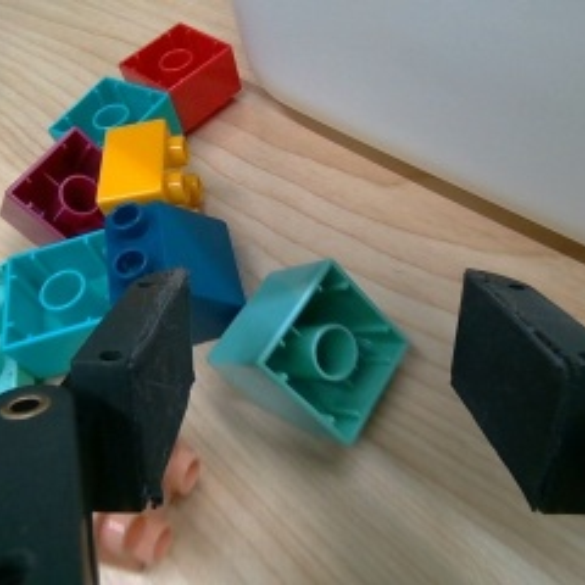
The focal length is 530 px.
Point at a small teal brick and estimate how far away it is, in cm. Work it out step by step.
Position in the image: (120, 103)
Edge pixels: (55, 121), (170, 100)
Span in pixels = √((170 − 55)² + (121 − 100)²) = 117 px
Actual span ≈ 4.2 cm
Distance from the camera = focal length × actual span / span in pixels = 530 × 4.2 / 117 = 19.0 cm
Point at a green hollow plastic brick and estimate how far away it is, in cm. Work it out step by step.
Position in the image: (310, 349)
Edge pixels: (250, 300), (381, 393)
Span in pixels = √((381 − 250)² + (393 − 300)²) = 161 px
Actual span ≈ 4.0 cm
Distance from the camera = focal length × actual span / span in pixels = 530 × 4.0 / 161 = 13.2 cm
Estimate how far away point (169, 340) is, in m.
0.087
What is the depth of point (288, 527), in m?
0.123
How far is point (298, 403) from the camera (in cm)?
11.8
